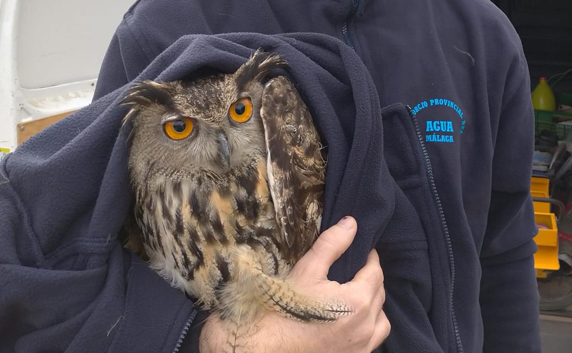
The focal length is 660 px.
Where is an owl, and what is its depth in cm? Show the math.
Location: (228, 189)
Edges: (199, 77), (261, 313)
Size in the image = √((261 - 199)² + (313 - 77)²) = 244 px
Real size ≈ 30.9 cm
Distance from the camera = focal length × real size / size in the image = 660 × 30.9 / 244 = 83.6 cm
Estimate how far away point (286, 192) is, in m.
0.814
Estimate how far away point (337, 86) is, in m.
0.822
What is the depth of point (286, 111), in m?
0.824
